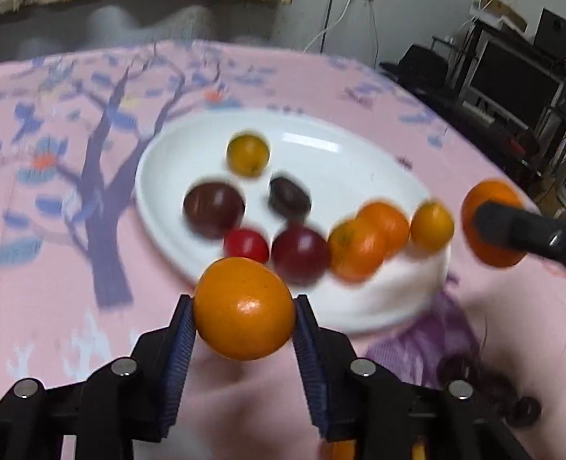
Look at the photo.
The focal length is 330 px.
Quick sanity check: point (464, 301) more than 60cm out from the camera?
nope
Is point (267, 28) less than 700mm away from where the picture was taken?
nope
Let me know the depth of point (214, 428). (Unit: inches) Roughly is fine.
Roughly 6in.
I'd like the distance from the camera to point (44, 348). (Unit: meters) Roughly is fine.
It's 0.14m away.
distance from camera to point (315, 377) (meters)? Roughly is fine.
Close to 0.09m.
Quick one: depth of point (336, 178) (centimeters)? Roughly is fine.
33cm or so.
